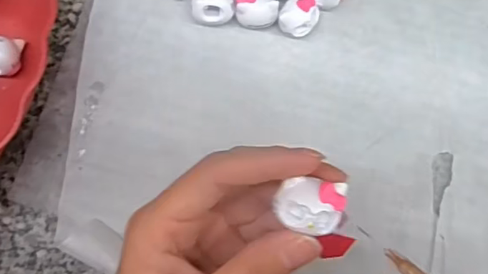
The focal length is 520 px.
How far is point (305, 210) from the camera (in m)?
0.190
